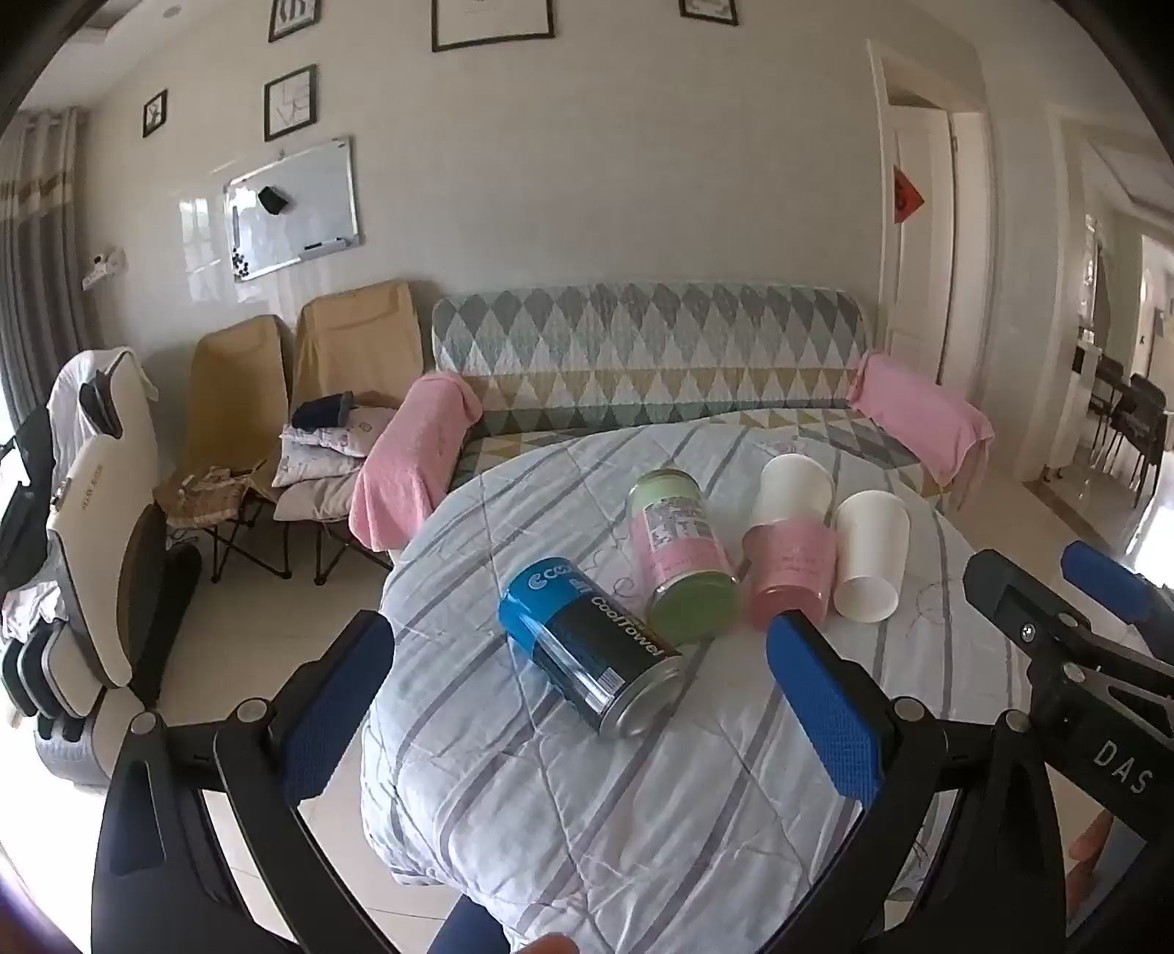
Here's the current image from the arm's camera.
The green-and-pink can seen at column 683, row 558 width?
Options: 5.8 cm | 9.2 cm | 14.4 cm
5.8 cm
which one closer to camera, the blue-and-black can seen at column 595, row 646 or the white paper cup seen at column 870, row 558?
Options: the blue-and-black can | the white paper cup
the blue-and-black can
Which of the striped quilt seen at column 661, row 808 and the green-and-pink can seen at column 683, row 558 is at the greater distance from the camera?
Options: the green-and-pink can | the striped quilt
the green-and-pink can
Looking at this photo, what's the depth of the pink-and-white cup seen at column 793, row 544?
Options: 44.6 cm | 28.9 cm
28.9 cm
